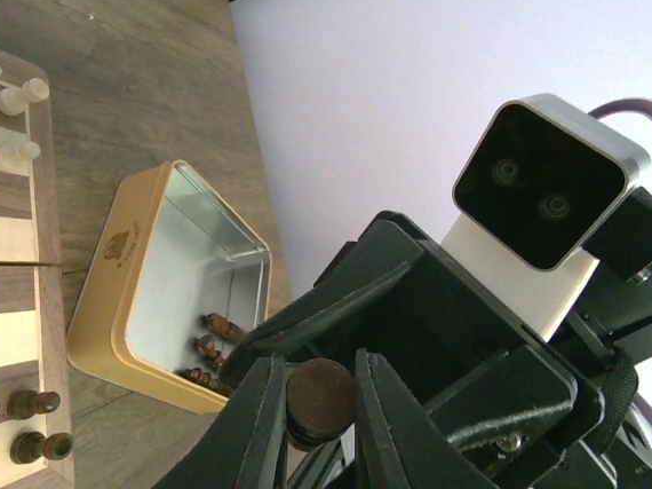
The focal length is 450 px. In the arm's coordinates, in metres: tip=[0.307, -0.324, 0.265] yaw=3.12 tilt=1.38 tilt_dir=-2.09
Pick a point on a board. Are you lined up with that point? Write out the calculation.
Board: pixel (5, 259)
Spot straight below the gripper: left of the picture
Gap right in the picture ~ 0.052 m
Gap up in the picture ~ 0.108 m
Picture right, in the arm's axes = (cos(yaw), sin(yaw)) = (cos(3.12), sin(3.12)) = (-1.000, 0.022)
Picture up, in the arm's axes = (-sin(yaw), cos(yaw)) = (-0.022, -1.000)
Move = gap right * picture right + gap up * picture up = 0.052 * (-1.000, 0.022) + 0.108 * (-0.022, -1.000) = (-0.054, -0.107) m
Target = tip + move = (0.307, -0.324) + (-0.054, -0.107) = (0.253, -0.431) m
Distance to move = sqrt((-0.054)**2 + (-0.107)**2) = 0.120 m
Lined up (within 0.02 m)? 0.120 >= 0.02, so no
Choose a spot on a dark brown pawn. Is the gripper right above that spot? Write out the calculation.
Dark brown pawn: pixel (30, 448)
Spot straight below the gripper: left of the picture
Gap right in the picture ~ 0.104 m
Gap up in the picture ~ 0.012 m
Picture right, in the arm's axes = (cos(yaw), sin(yaw)) = (cos(3.12), sin(3.12)) = (-1.000, 0.022)
Picture up, in the arm's axes = (-sin(yaw), cos(yaw)) = (-0.022, -1.000)
Move = gap right * picture right + gap up * picture up = 0.104 * (-1.000, 0.022) + 0.012 * (-0.022, -1.000) = (-0.104, -0.010) m
Target = tip + move = (0.307, -0.324) + (-0.104, -0.010) = (0.203, -0.334) m
Distance to move = sqrt((-0.104)**2 + (-0.010)**2) = 0.104 m
Lined up (within 0.02 m)? 0.104 >= 0.02, so no
